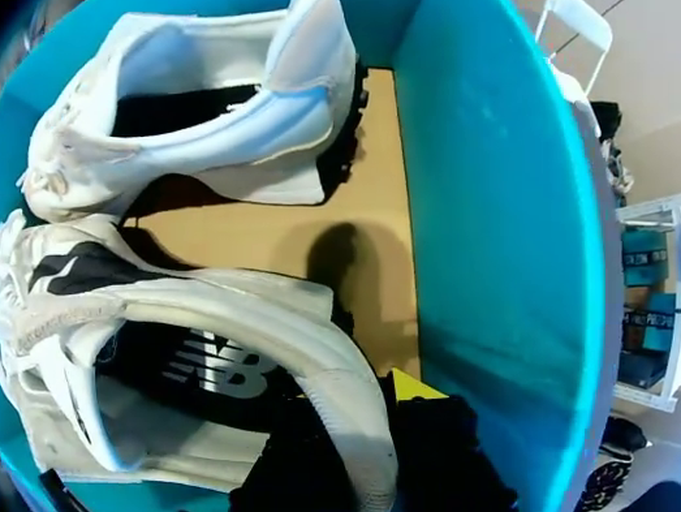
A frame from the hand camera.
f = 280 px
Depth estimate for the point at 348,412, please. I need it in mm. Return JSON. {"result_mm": 66}
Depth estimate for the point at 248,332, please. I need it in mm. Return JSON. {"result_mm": 74}
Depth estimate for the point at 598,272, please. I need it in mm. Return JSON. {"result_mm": 50}
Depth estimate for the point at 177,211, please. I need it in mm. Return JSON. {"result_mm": 174}
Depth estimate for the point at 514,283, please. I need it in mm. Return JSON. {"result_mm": 84}
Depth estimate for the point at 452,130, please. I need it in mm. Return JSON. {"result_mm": 119}
